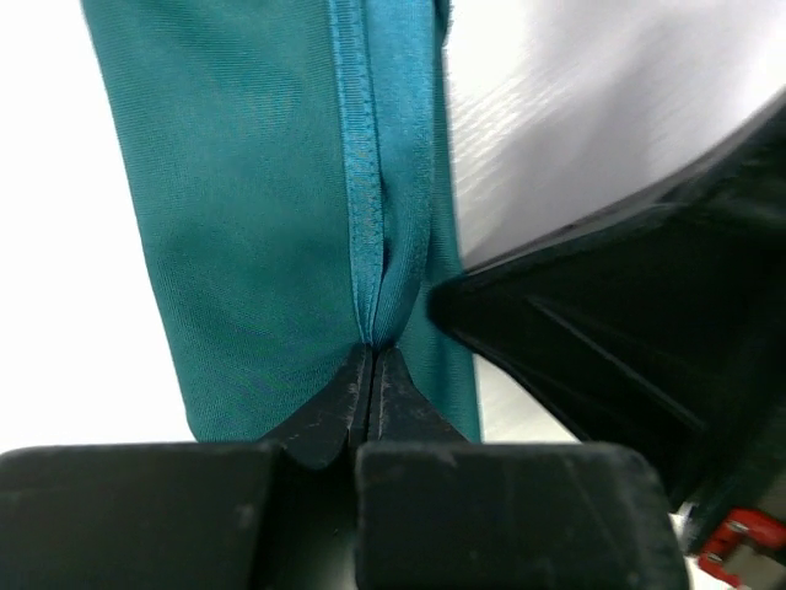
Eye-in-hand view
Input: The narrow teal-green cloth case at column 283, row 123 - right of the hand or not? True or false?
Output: False
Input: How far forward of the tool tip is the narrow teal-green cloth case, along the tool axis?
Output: 3.4 centimetres in the pointing direction.
